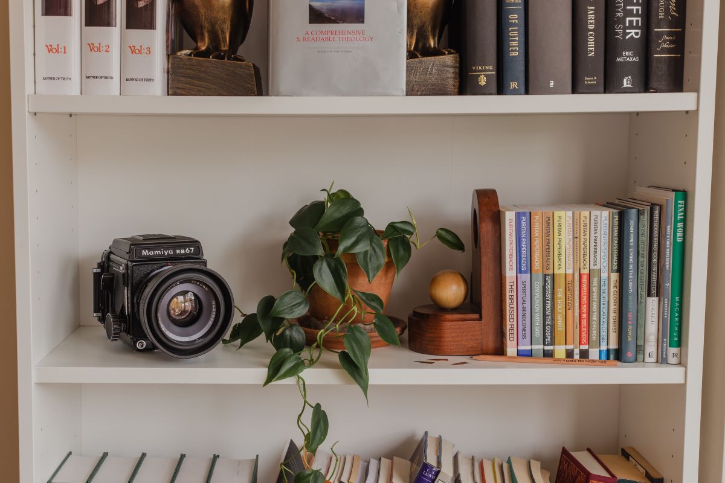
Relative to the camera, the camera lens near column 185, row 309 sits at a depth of 112.5 centimetres.
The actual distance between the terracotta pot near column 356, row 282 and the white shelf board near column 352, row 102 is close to 22.3 centimetres.
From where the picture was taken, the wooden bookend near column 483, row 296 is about 115.9 centimetres away.
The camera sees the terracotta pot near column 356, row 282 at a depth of 116.7 centimetres.
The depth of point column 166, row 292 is 110.2 centimetres.
